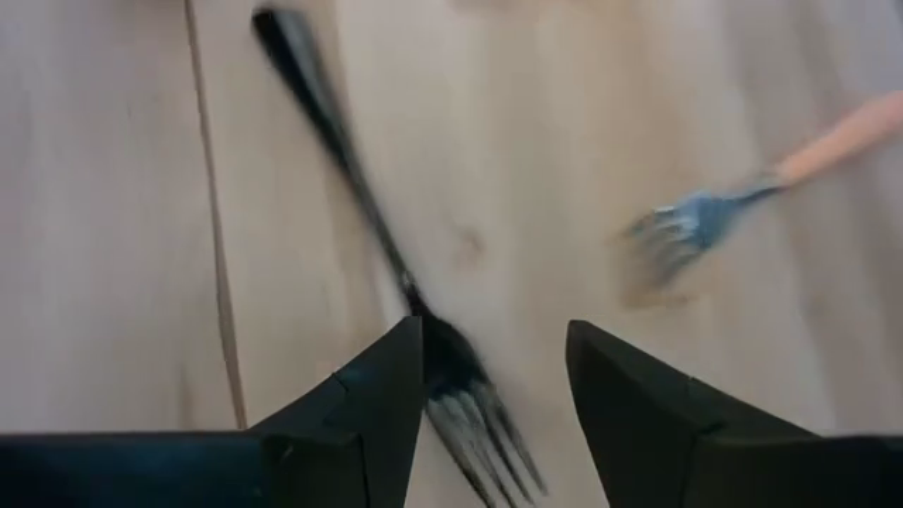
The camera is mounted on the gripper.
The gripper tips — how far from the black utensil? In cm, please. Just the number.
4.7
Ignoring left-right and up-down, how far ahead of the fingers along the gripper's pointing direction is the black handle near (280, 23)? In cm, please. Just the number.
7.1
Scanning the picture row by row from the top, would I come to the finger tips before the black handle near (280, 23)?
no
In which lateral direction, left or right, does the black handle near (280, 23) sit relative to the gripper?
left
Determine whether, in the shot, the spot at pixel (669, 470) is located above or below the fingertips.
below
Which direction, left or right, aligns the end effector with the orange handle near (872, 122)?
right
